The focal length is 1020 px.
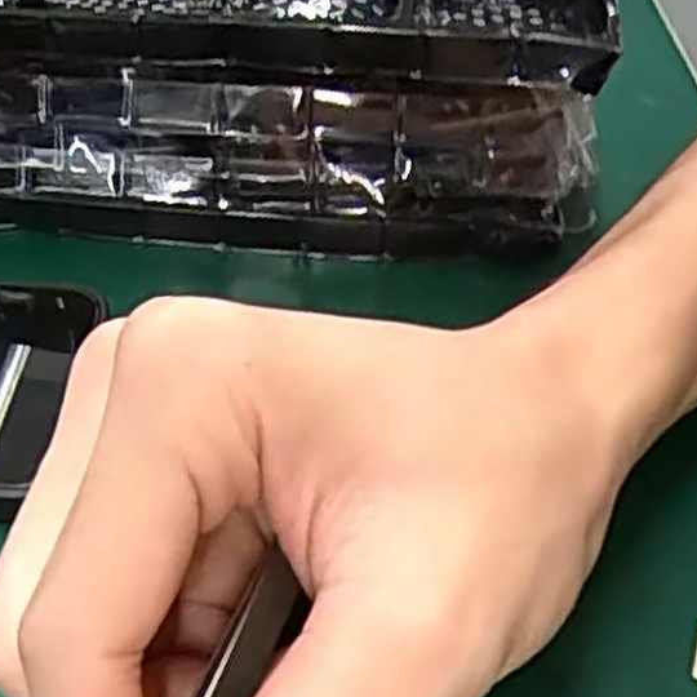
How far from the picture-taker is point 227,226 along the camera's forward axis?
0.313 meters

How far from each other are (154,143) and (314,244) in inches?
2.24

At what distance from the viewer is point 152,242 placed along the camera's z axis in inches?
12.40

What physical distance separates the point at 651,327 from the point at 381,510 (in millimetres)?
83

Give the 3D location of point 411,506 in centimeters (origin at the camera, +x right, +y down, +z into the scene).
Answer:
(1.0, 2.5, 16.3)

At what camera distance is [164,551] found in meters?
0.150

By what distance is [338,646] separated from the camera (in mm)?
148

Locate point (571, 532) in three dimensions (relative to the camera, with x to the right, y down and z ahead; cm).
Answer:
(3.7, 3.1, 17.5)

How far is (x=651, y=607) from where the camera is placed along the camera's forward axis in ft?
0.753

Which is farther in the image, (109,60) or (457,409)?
(109,60)

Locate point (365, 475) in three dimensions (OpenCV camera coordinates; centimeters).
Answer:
(0.3, 2.0, 16.4)

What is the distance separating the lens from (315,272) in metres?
0.315

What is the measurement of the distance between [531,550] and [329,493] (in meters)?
0.033

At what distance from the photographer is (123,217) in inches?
12.29

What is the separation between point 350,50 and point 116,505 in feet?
0.534

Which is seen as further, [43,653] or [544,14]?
[544,14]

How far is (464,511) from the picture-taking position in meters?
0.163

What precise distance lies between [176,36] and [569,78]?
0.104m

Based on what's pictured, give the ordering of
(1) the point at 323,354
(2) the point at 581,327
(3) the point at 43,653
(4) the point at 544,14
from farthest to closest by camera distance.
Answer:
(4) the point at 544,14 > (2) the point at 581,327 > (1) the point at 323,354 > (3) the point at 43,653

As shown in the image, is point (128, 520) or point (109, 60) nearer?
point (128, 520)

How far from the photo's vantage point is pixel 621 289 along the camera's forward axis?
22.2 cm

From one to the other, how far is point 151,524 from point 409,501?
0.136ft

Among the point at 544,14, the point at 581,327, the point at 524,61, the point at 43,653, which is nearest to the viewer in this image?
the point at 43,653
